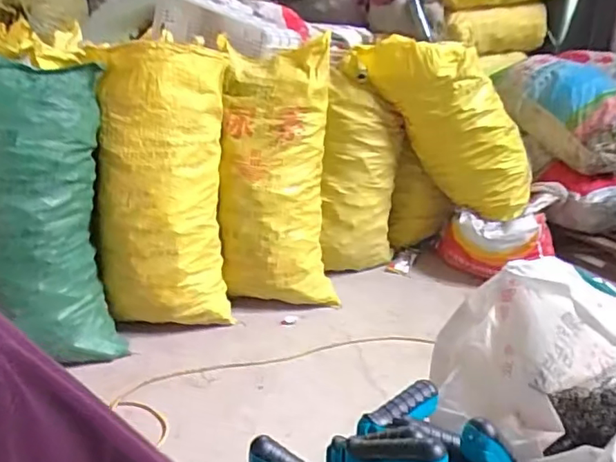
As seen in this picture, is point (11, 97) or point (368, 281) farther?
point (368, 281)

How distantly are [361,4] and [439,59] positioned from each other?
1.072 metres

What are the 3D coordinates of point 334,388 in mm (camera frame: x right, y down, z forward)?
(76, 447, 1530)

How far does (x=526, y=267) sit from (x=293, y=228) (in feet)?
3.364

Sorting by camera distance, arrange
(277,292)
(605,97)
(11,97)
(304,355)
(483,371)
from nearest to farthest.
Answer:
(483,371)
(11,97)
(304,355)
(277,292)
(605,97)

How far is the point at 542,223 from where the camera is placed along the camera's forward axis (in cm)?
191.3

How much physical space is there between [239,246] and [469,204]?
0.906 meters

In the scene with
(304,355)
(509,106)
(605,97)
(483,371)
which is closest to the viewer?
(483,371)

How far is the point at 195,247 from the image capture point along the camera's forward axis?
63.20 inches

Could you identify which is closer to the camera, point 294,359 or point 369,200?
point 294,359

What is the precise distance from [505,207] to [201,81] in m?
1.162

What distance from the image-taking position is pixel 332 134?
1.909m

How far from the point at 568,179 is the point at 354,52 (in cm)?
95.9

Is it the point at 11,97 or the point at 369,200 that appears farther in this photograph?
the point at 369,200

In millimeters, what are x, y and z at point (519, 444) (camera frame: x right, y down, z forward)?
(276, 278, 702)

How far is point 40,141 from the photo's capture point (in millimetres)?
1381

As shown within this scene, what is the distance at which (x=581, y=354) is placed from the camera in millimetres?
814

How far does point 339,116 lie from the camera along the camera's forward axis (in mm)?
1865

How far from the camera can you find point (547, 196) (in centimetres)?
201.2

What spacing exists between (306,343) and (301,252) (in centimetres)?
29.9

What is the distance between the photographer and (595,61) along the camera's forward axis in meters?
2.351

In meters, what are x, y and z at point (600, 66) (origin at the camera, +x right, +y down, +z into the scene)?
(1.279, -0.718, 2.354)

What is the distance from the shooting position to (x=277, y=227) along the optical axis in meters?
1.710
